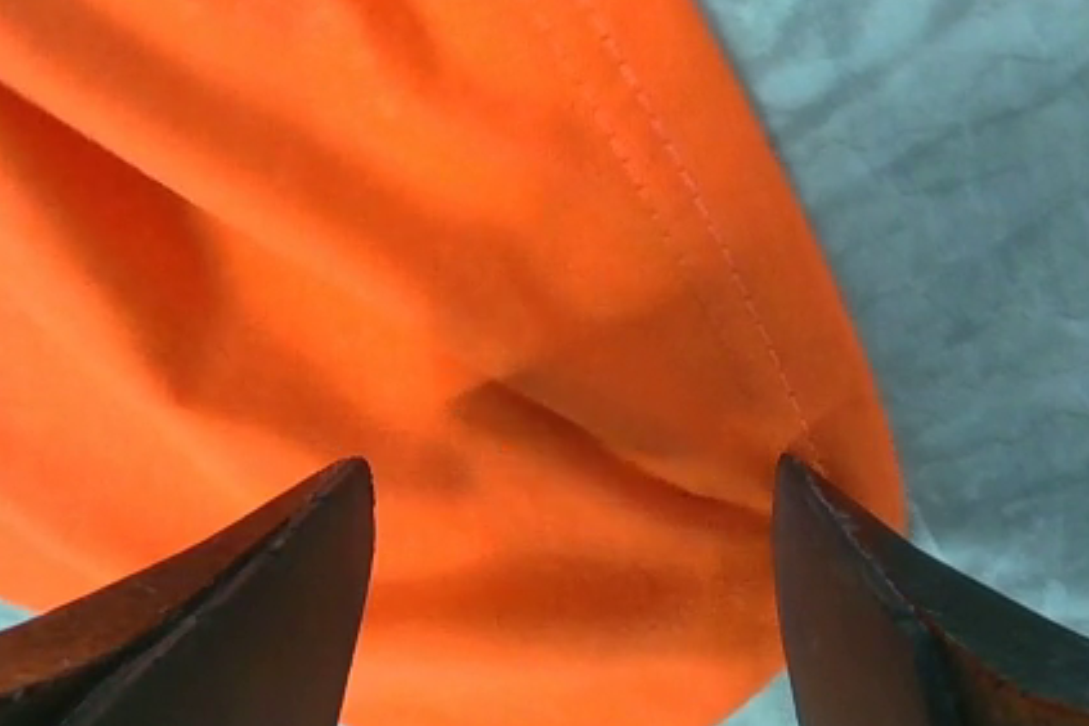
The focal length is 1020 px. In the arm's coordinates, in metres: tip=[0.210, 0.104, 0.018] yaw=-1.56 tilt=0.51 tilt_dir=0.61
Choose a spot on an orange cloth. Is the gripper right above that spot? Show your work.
Orange cloth: at (251, 117)
Where the gripper would land: (582, 465)
Error right in the image ≈ -0.048 m
Error up in the image ≈ 0.051 m
Image right, in the arm's axes = (cos(yaw), sin(yaw)) = (cos(-1.56), sin(-1.56)) = (0.011, -1.000)
Image up, in the arm's axes = (-sin(yaw), cos(yaw)) = (1.000, 0.011)
Move = error right × image right + error up × image up = -0.048 × (0.011, -1.000) + 0.051 × (1.000, 0.011) = (0.050, 0.049) m
Goal = tip + move = (0.210, 0.104) + (0.050, 0.049) = (0.260, 0.153) m
Length of the move = √(0.050² + 0.049²) = 0.070 m
Lined up (within 0.02 m)? 0.070 ≥ 0.02, so no
